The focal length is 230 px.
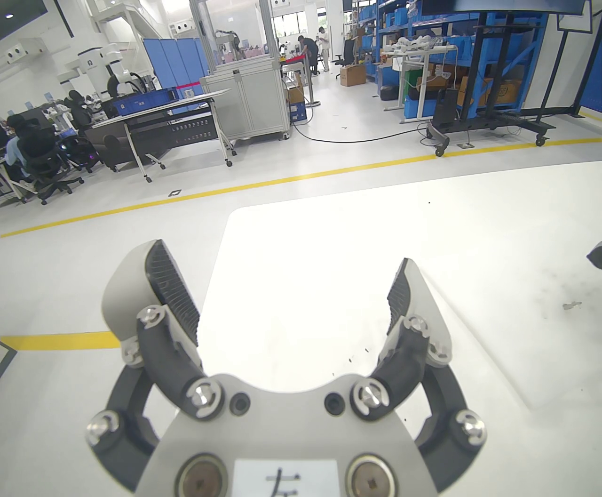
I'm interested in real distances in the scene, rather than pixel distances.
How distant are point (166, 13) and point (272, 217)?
250.42 inches

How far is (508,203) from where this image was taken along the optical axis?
1.278 ft

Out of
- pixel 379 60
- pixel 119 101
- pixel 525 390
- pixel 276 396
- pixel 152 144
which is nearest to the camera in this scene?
pixel 276 396

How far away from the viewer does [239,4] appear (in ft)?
7.793

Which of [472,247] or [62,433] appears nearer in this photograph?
[472,247]

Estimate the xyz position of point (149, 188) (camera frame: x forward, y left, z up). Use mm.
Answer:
(2533, 1644, 689)

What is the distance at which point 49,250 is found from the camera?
76.93 inches

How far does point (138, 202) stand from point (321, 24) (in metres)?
6.830

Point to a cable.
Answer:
[348, 142]

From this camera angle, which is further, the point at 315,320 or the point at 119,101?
the point at 119,101

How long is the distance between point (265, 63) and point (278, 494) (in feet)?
10.956

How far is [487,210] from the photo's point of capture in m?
0.387

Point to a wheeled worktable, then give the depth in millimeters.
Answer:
(155, 110), 2270 millimeters

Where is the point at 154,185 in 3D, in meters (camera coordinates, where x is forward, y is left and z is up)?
(2.582, 1.608, 0.745)

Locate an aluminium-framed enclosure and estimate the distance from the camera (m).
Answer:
(244, 94), 2.716 m

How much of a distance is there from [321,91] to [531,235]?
5.806 m

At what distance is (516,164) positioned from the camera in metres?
1.650

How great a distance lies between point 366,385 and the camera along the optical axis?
0.204 ft

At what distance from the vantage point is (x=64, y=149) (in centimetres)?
335.6

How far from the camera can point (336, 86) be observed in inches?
203.47
